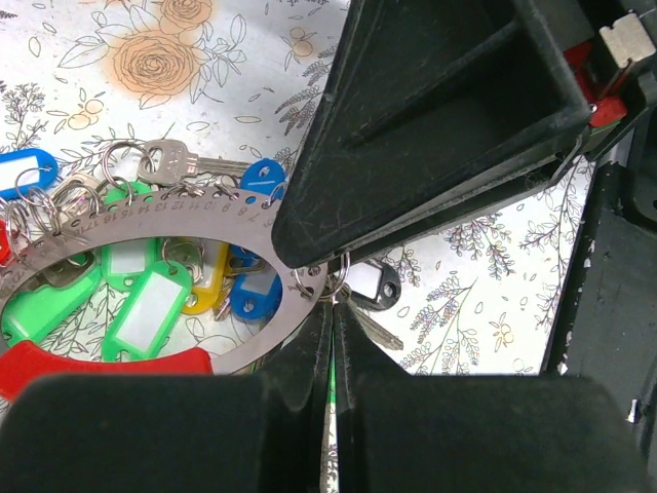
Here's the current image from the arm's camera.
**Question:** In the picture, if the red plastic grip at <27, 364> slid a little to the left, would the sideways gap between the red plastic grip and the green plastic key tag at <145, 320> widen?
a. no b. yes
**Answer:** b.

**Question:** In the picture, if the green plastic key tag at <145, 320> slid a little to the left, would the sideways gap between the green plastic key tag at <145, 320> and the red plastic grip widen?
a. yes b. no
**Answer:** b.

